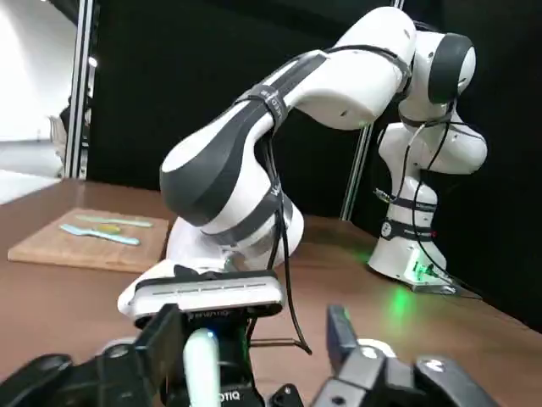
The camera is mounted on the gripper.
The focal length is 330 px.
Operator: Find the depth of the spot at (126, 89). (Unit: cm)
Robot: 107.5cm
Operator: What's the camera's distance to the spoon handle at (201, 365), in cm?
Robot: 21.1cm
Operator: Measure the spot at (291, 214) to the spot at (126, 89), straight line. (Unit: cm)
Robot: 95.9cm
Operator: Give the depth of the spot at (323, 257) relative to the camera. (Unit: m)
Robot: 0.841m
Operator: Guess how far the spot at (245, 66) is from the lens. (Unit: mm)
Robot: 1131mm
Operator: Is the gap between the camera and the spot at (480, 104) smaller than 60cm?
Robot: Nope
